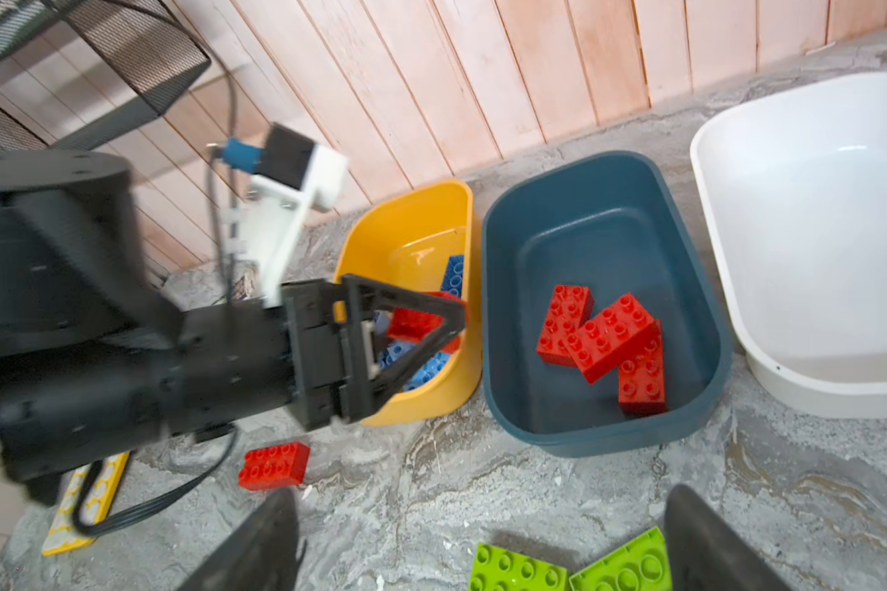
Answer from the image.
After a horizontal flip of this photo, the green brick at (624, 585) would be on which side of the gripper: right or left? left
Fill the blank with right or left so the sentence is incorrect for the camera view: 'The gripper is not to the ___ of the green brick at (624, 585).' left
